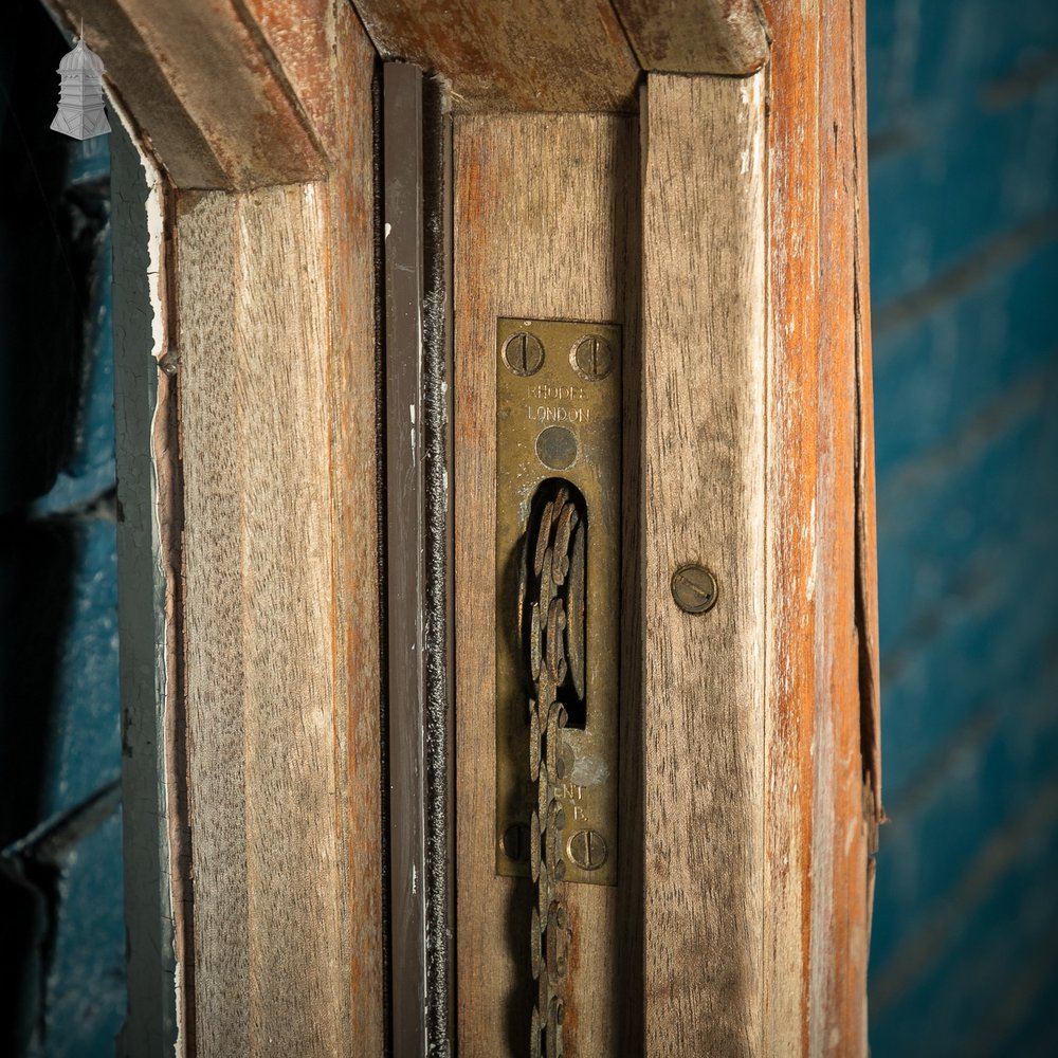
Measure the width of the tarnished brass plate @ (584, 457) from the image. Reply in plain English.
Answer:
To fit around the tarnished brass plate @ (584, 457), the fingers should spread 1.2 in.
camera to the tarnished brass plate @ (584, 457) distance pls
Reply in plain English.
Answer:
The tarnished brass plate @ (584, 457) appears at a camera distance of 21.8 in.
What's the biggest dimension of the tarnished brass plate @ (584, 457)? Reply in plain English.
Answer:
The maximum extent of the tarnished brass plate @ (584, 457) is roughly 5.5 in.
